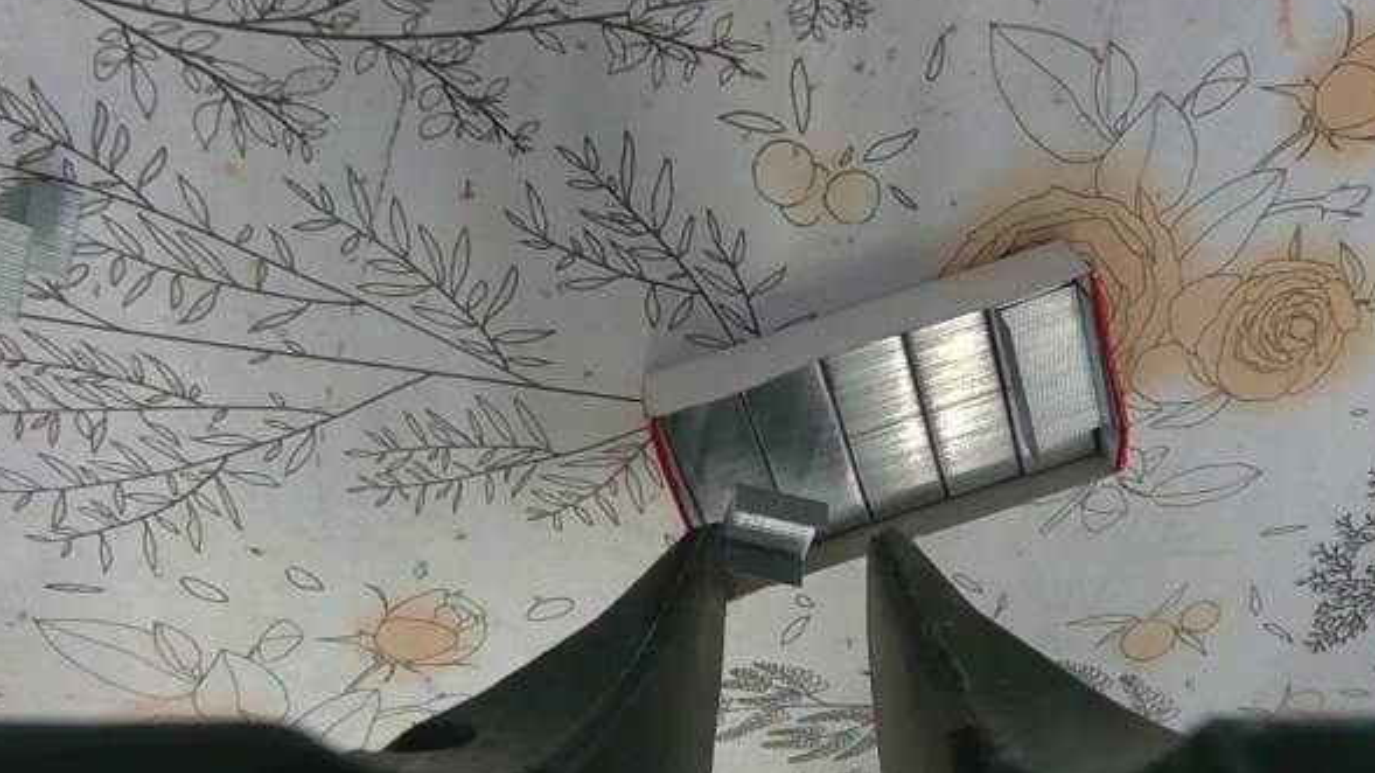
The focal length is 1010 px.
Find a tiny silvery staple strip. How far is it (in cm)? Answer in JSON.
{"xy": [769, 528], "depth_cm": 14.9}
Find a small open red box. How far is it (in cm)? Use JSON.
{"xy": [885, 412], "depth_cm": 15.6}
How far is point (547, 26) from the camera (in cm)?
12.7
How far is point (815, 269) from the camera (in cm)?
14.9
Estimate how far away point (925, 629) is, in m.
0.099
